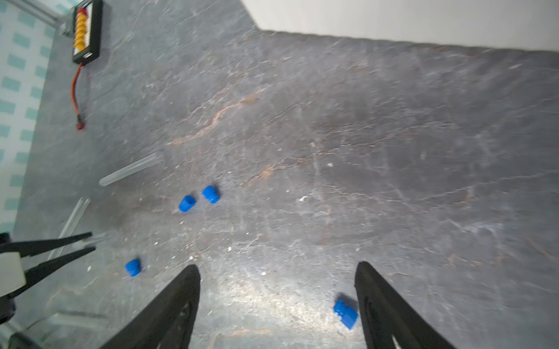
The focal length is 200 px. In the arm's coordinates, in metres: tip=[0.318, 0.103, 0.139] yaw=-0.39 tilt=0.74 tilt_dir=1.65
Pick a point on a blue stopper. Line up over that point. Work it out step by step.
Blue stopper: pixel (348, 314)
Spot straight below the gripper: (321, 241)
Error right in the picture ≈ 0.024 m
Error up in the picture ≈ -0.059 m
Picture right, in the arm's axes = (cos(yaw), sin(yaw)) = (cos(-0.39), sin(-0.39)) = (0.925, -0.380)
Picture up, in the arm's axes = (-sin(yaw), cos(yaw)) = (0.380, 0.925)
Move = error right · picture right + error up · picture up = 0.024 · (0.925, -0.380) + (-0.059) · (0.380, 0.925) = (0.000, -0.064) m
Goal = tip + move = (0.318, 0.103) + (0.000, -0.064) = (0.318, 0.039) m
Distance to move = √(0.000² + (-0.064)²) = 0.064 m
Lined up to begin with (within 0.02 m)? 0.064 ≥ 0.02, so no
